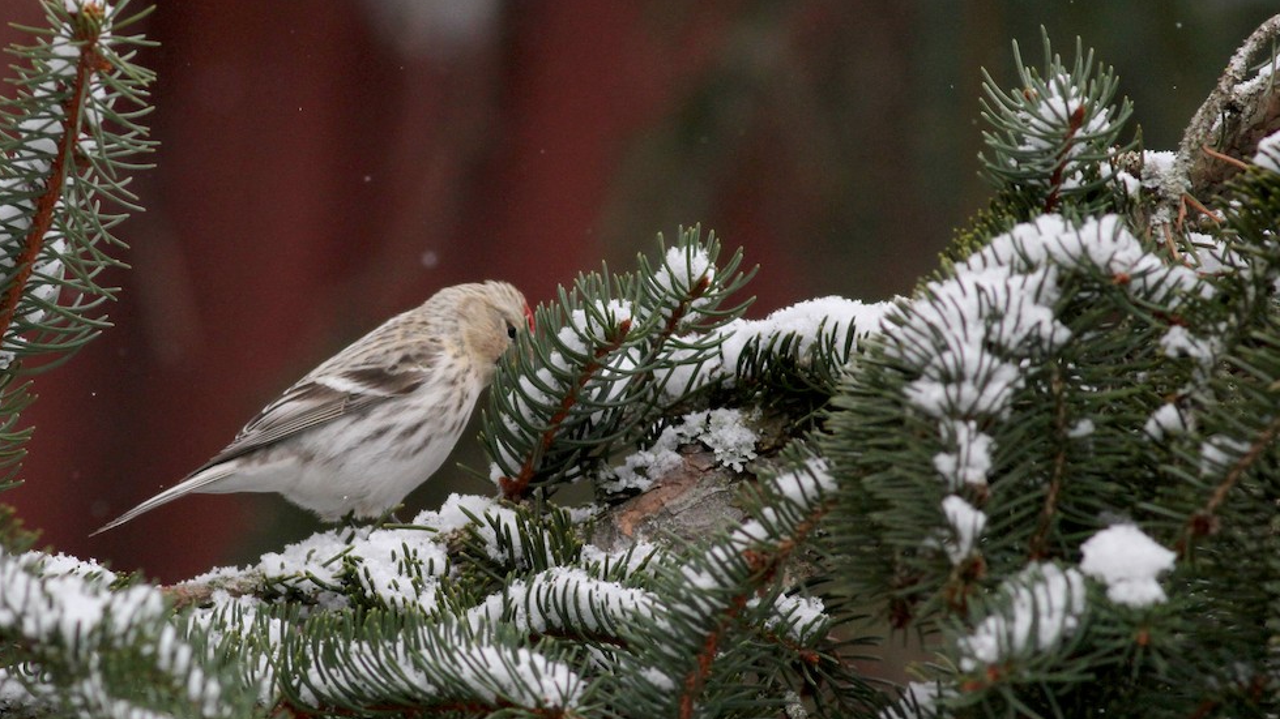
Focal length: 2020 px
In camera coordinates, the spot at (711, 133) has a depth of 56 cm.
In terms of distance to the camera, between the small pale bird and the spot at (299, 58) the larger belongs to the spot at (299, 58).
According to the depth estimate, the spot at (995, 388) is 23 cm from the camera.
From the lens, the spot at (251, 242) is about 64 cm away.
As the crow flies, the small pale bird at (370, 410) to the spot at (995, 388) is 29 cm.
